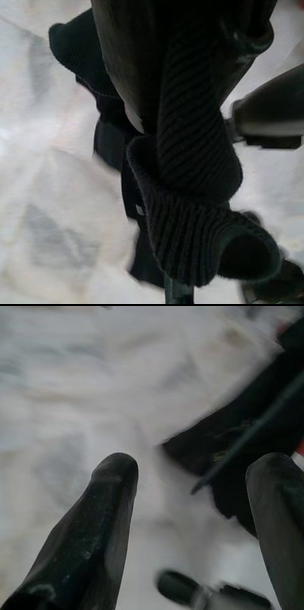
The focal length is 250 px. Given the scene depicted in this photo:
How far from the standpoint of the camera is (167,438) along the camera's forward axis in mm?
815

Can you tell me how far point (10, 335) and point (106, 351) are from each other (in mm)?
334

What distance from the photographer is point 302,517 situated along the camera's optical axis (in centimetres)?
6.1

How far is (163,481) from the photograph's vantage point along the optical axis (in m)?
0.77

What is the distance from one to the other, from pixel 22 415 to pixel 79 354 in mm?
282

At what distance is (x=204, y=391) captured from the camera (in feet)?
2.89

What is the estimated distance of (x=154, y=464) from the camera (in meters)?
0.79

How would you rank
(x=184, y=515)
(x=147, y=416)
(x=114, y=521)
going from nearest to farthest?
(x=114, y=521) < (x=184, y=515) < (x=147, y=416)

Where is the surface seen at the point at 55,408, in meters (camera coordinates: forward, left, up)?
(0.838, 0.304, 0.157)

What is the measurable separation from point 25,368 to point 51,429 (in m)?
0.25

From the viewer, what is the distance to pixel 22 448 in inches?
31.61

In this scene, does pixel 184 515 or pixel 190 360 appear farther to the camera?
pixel 190 360

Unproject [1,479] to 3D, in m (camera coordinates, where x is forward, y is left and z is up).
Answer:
(0.777, 0.439, -0.064)

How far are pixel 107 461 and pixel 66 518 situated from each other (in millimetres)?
32

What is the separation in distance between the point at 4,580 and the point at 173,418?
0.64 meters

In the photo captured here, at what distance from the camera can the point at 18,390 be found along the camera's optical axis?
2.813ft

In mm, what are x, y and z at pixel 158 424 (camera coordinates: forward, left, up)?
(830, -24, 107)

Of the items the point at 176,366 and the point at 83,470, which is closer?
the point at 83,470

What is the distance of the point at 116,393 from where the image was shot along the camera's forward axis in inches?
33.90

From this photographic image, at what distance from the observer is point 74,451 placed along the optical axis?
79.3 cm

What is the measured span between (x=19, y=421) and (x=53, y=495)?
10.67 inches

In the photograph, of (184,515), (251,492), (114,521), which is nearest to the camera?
(114,521)

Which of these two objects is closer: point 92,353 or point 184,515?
point 184,515
